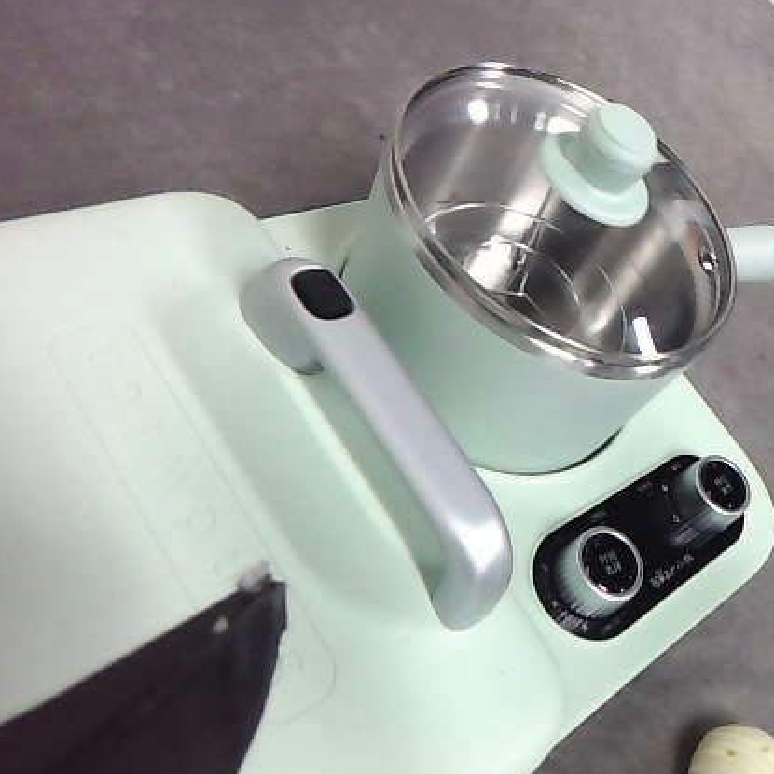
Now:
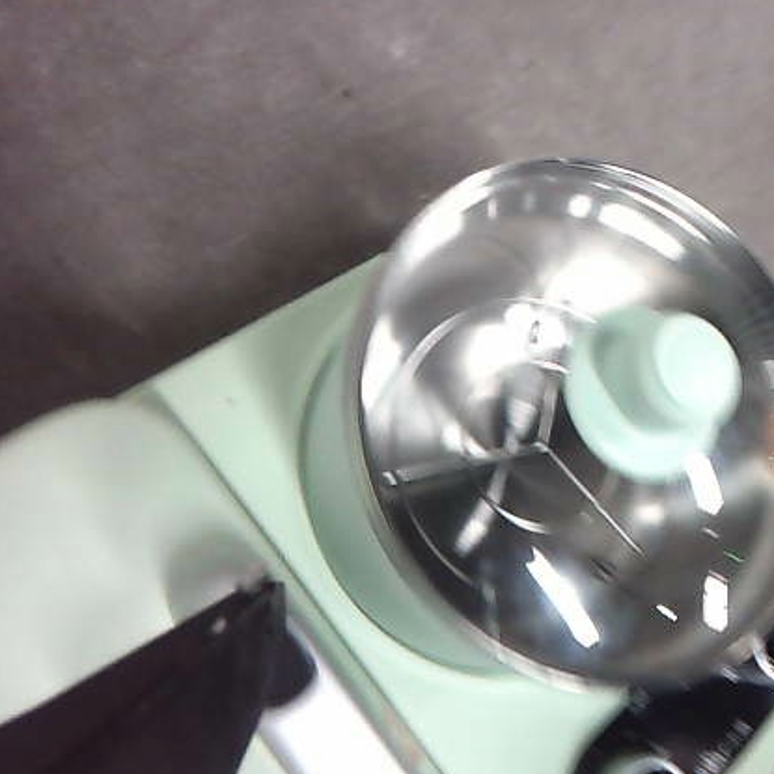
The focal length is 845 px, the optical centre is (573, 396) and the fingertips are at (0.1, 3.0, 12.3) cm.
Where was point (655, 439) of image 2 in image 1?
[607, 194]
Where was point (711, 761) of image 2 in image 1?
[662, 576]
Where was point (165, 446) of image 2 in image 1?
[249, 223]
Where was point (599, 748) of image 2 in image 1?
[561, 535]
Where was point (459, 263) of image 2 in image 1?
[469, 145]
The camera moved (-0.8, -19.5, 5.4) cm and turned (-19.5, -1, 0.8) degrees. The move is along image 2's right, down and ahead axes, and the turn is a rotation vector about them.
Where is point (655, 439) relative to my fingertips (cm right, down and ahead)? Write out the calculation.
Same point in image 1: (607, 194)
Lens distortion: small
Without the rotation = (607, 194) rotated by (19.5, 1, -0.8) degrees = (623, -153)
Disparity in y = -153 - 439 = -592 px
Pixels from centre = -153 - 396 = -549 px
Depth = (focal length · move down - pixels from centre · move ahead) / disparity = (845 · (-19.5) - (-549) · 5.4) / (-592) = (-16477.5 - (-2964.6)) / (-592) = -13512.9 / (-592) = 22.8 cm
Right of the camera = (x - centre x) · depth / focal length = (655 - 573) · 22.8 / 845 = 2.2 cm
Down from the camera = (y - centre y) · depth / focal length = (439 - 396) · 22.8 / 845 = 1.2 cm
From the fingertips = (right, down, depth) - fingertips = (2.2, 1.2, 22.8) - (0.1, 3.0, 12.3) = (2.1, -1.8, 10.5) cm
Would closing now pinch that exact spot? no
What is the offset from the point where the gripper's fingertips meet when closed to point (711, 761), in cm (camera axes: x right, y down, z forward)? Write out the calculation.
Same point in image 1: (662, 576)
Lens distortion: small
Without the rotation = (662, 576) rotated by (19.5, 1, -0.8) degrees = (676, 284)
Disparity in y = 284 - 761 = -477 px
Pixels from centre = 284 - 396 = -112 px
Depth = (focal length · move down - pixels from centre · move ahead) / disparity = (845 · (-19.5) - (-112) · 5.4) / (-477) = (-16477.5 - (-604.8)) / (-477) = -15872.7 / (-477) = 33.3 cm
Right of the camera = (x - centre x) · depth / focal length = (711 - 573) · 33.3 / 845 = 5.4 cm
Down from the camera = (y - centre y) · depth / focal length = (761 - 396) · 33.3 / 845 = 14.4 cm
From the fingertips = (right, down, depth) - fingertips = (5.4, 14.4, 33.3) - (0.1, 3.0, 12.3) = (5.3, 11.4, 21.0) cm
Would closing now pinch that exact spot? no
